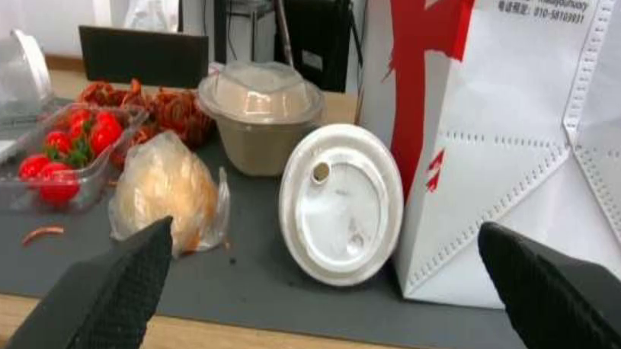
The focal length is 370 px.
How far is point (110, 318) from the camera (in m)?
0.086
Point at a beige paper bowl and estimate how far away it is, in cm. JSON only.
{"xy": [261, 117], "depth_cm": 38.2}
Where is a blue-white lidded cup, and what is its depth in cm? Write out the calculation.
Pixel: (341, 206)
Endpoints: (278, 205), (403, 205)
Span in the image = 403 - 278 = 125 px
Real span ≈ 9.0 cm
Depth = focal length * real span / span in the image = 370 * 9.0 / 125 = 26.6 cm
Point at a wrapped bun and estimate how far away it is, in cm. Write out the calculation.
Pixel: (168, 193)
Endpoints: (119, 178), (228, 209)
Span in the image = sqrt((228 - 119)^2 + (209 - 178)^2) = 113 px
Real span ≈ 9.9 cm
Depth = focal length * real span / span in the image = 370 * 9.9 / 113 = 32.4 cm
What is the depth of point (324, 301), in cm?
26.7
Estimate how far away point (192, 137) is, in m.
0.510
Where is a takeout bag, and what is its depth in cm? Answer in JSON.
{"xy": [529, 99], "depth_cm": 22.9}
